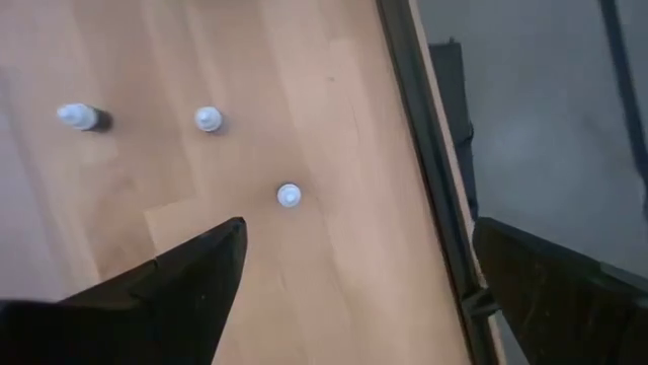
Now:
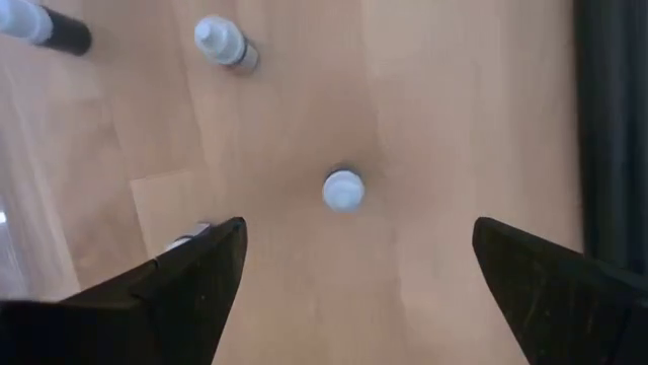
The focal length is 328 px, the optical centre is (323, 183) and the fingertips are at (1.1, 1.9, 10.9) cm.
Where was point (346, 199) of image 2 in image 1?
[292, 198]
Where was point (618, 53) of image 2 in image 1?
[420, 106]
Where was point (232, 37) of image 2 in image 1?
[217, 116]
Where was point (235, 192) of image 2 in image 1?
[218, 208]
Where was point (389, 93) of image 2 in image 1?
[307, 136]
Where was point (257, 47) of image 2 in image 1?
[226, 117]
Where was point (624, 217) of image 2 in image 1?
[444, 196]
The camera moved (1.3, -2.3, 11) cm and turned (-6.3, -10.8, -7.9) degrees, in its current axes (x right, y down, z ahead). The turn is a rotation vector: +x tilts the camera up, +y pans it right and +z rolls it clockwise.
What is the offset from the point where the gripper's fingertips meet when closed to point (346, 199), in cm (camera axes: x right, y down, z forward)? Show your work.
Match in image 1: (292, 198)
Lens distortion: small
With the camera's turn undone = (292, 198) rotated by (6.3, 10.8, 7.9) degrees = (355, 162)
Parallax in y = 162 - 199 = -37 px
Pixels from centre = 162 - 183 = -21 px
Depth = (focal length * move down - pixels from centre * move ahead) / parallax = (328 * (-2.3) - (-21) * 11) / (-37) = (-754.4 - (-231)) / (-37) = -523.4 / (-37) = 14.1 cm
Right of the camera = (x - centre x) * depth / focal length = (346 - 323) * 14.1 / 328 = 1.0 cm
Down from the camera = (y - centre y) * depth / focal length = (199 - 183) * 14.1 / 328 = 0.7 cm
From the fingertips = (right, down, depth) - fingertips = (1.0, 0.7, 14.1) - (1.1, 1.9, 10.9) = (-0.1, -1.2, 3.2) cm
Between the fingers? no
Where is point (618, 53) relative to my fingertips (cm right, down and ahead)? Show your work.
Match in image 1: (420, 106)
Lens distortion: small
With the camera's turn undone = (420, 106) rotated by (6.3, 10.8, 7.9) degrees = (510, 79)
Parallax in x = 510 - 618 = -108 px
Pixels from centre = 510 - 323 = 187 px
Depth = (focal length * move right - pixels from centre * move ahead) / parallax = (328 * 1.3 - 187 * 11) / (-108) = (426.4 - 2057) / (-108) = -1630.6 / (-108) = 15.1 cm
Right of the camera = (x - centre x) * depth / focal length = (618 - 323) * 15.1 / 328 = 13.6 cm
Down from the camera = (y - centre y) * depth / focal length = (53 - 183) * 15.1 / 328 = -6.0 cm
From the fingertips = (right, down, depth) - fingertips = (13.6, -6.0, 15.1) - (1.1, 1.9, 10.9) = (12.5, -7.9, 4.2) cm
Between the fingers? no
